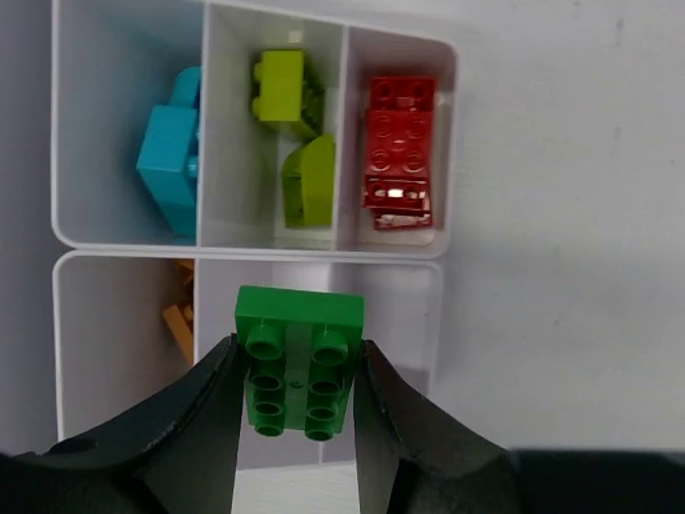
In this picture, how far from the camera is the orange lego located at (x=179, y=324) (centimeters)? 26.7
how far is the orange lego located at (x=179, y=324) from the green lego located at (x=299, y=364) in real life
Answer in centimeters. 14.6
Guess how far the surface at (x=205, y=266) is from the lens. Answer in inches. 8.2
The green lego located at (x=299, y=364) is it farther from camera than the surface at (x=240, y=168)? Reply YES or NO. NO
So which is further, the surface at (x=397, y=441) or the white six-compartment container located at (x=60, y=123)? white six-compartment container located at (x=60, y=123)
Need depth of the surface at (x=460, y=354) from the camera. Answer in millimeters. 309
